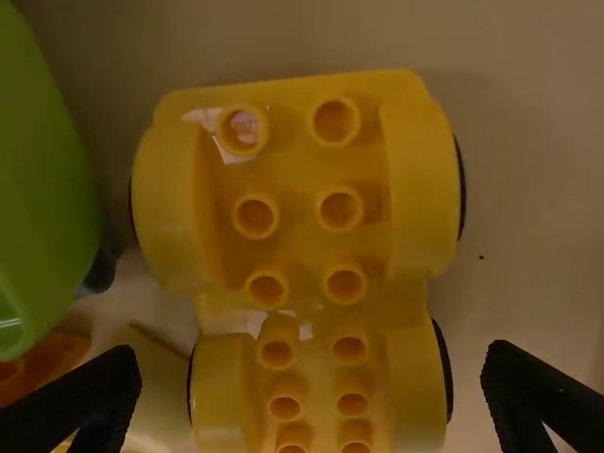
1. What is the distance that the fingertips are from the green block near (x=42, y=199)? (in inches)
2.7 in
